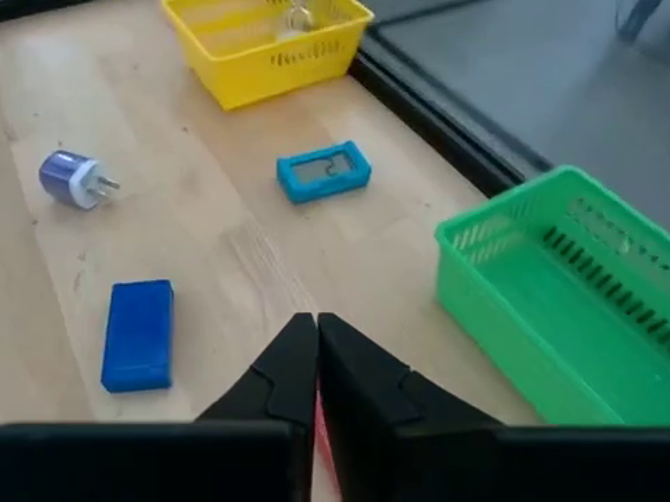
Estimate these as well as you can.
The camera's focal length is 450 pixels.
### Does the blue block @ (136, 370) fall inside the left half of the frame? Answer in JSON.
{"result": "yes"}

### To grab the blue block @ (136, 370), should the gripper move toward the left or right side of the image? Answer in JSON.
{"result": "left"}

